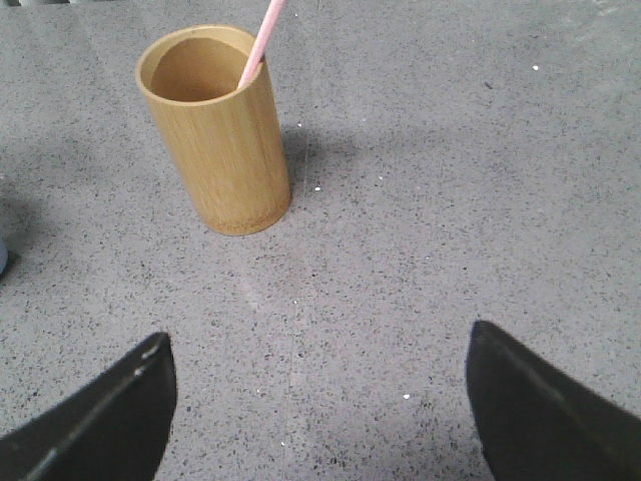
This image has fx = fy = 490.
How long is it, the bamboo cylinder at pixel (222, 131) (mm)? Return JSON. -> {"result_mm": 146}
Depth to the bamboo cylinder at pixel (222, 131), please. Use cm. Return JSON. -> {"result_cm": 29.6}
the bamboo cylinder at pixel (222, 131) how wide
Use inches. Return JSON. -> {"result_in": 2.9}
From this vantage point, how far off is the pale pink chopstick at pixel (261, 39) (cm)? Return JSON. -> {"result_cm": 28.4}
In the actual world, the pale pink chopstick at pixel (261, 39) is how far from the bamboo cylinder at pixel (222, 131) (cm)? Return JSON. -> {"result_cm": 5.7}
